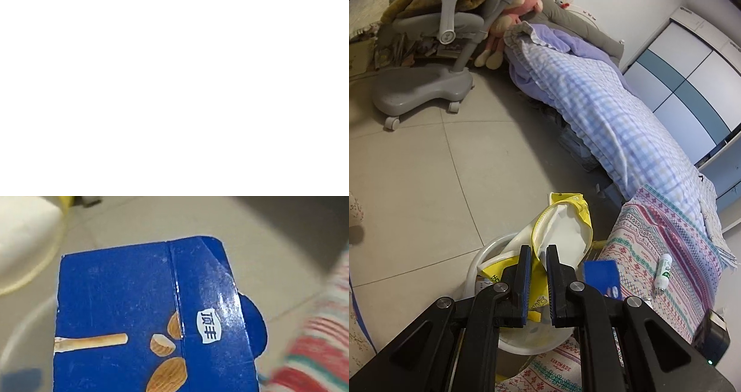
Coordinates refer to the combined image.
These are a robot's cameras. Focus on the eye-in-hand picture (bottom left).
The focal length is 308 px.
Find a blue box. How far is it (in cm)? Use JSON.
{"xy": [150, 369], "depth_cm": 10.8}
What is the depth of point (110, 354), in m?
0.111
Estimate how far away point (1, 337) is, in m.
0.704
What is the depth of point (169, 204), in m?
0.861
